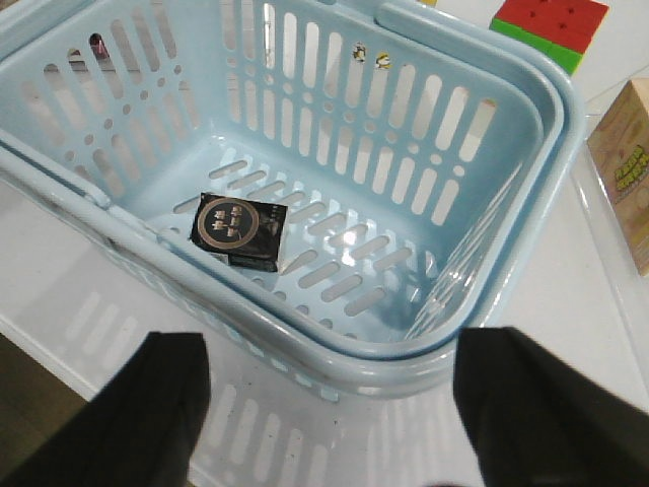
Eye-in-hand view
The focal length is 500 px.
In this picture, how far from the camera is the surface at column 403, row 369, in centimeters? 18.7 cm
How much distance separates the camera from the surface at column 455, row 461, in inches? 13.7 in
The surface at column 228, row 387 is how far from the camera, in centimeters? 36.7 cm
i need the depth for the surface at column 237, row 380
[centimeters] 37.0 cm
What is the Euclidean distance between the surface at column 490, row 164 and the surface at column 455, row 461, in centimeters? 20.4 cm
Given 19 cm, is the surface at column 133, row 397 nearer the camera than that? yes
